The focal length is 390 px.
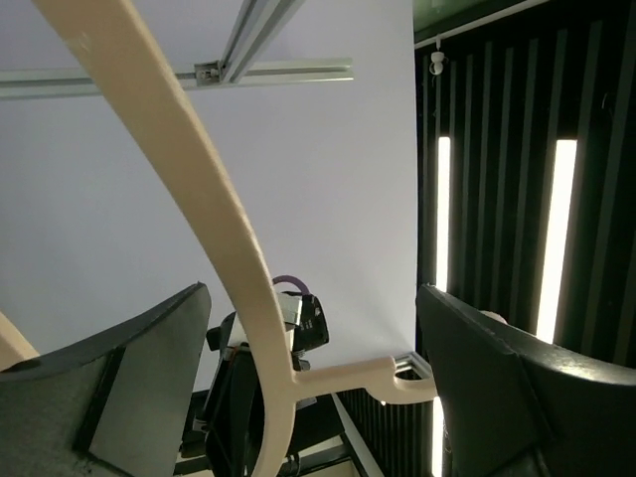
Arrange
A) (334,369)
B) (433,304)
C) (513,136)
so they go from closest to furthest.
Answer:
(433,304) < (334,369) < (513,136)

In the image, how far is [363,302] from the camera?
98.5cm

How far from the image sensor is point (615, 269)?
154.6 centimetres

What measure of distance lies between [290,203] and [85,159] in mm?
400

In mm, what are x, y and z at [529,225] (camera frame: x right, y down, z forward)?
(1078, -88, 1979)

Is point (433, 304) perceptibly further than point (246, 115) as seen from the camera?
No

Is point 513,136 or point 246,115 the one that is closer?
point 246,115

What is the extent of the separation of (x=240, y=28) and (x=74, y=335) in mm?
695

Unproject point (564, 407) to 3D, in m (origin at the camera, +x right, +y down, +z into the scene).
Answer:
(0.040, 0.027, 0.063)

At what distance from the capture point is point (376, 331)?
1023 mm

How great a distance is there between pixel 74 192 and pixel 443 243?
7.888 feet

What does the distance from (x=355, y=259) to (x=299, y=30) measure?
514 millimetres

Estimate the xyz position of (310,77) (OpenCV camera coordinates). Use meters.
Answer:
(-0.016, -0.300, 0.701)

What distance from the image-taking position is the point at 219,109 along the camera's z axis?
2.479 feet

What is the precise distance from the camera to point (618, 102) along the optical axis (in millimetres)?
1442

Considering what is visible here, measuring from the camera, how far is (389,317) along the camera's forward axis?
102.5cm

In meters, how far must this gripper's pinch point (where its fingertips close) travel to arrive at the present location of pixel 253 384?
0.205

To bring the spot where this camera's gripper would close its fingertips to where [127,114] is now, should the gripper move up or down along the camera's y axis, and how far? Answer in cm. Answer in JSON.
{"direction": "up", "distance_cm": 5.0}

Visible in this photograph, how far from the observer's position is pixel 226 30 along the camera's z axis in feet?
2.422

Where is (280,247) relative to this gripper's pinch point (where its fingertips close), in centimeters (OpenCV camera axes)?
(-8.6, -0.6, 72.5)

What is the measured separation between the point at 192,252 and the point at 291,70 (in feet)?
1.359

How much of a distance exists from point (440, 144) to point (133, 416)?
2733mm

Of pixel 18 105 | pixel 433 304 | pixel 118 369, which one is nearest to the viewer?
pixel 118 369

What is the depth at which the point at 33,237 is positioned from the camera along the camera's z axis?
2.318 feet

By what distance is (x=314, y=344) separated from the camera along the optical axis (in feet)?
1.447

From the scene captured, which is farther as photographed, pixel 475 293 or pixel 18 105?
pixel 475 293

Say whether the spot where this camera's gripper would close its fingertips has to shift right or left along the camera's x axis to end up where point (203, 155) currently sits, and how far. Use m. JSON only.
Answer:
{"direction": "left", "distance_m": 0.029}
